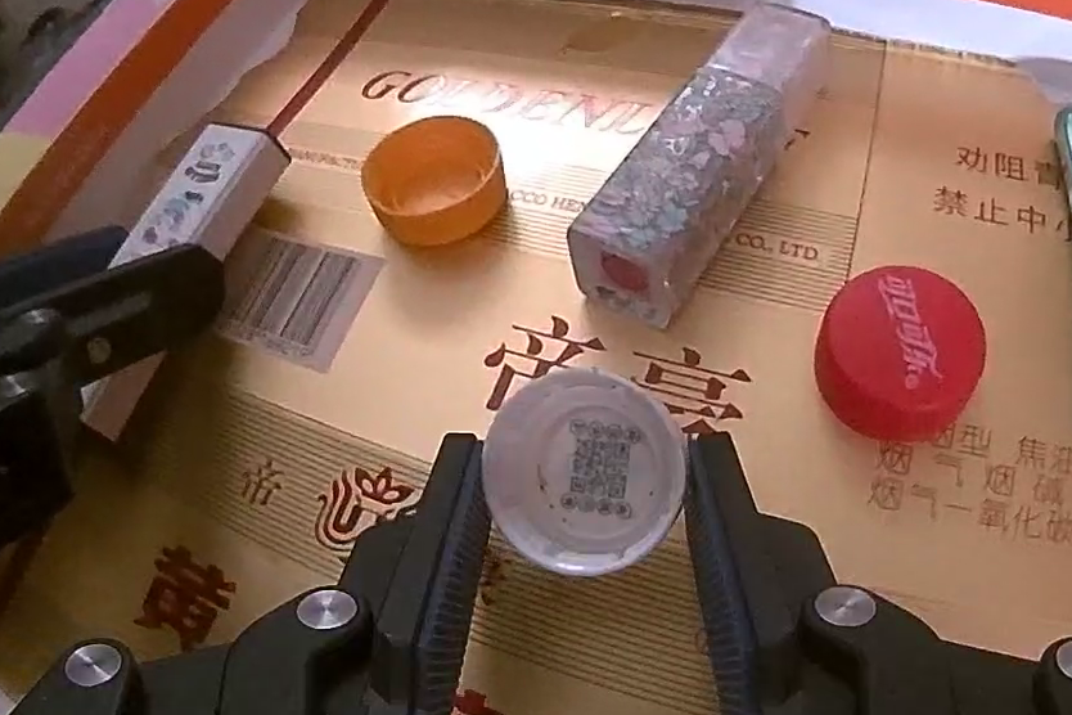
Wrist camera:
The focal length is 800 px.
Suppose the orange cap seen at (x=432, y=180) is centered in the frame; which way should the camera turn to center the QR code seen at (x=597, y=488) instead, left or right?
right
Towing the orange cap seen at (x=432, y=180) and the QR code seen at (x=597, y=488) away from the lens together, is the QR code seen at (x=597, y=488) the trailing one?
yes
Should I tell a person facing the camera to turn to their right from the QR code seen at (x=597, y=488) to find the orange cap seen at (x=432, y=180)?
yes
